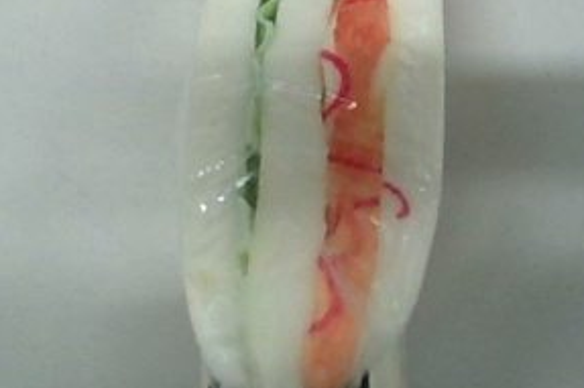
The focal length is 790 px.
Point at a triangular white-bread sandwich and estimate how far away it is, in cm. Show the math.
Position in the image: (316, 108)
Edges: (188, 177), (438, 177)
Apparent size = 438 - 188 = 250 px
Real size ≈ 4.3 cm
Depth = focal length · real size / apparent size = 790 · 4.3 / 250 = 13.6 cm
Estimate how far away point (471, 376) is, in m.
0.241
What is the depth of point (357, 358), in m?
0.126
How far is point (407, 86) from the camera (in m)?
0.136
